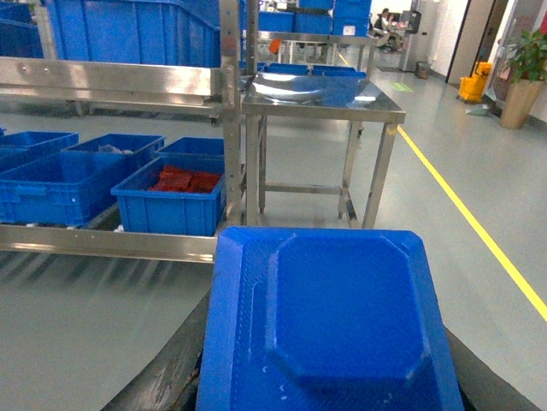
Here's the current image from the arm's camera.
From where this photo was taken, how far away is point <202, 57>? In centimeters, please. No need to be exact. 112 cm
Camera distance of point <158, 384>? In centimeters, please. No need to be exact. 6 cm
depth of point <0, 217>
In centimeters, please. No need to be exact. 124 cm
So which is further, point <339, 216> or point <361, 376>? point <339, 216>
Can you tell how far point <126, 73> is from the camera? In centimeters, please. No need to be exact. 90 cm
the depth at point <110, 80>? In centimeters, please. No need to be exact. 90 cm
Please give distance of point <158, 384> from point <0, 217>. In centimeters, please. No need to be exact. 154 cm
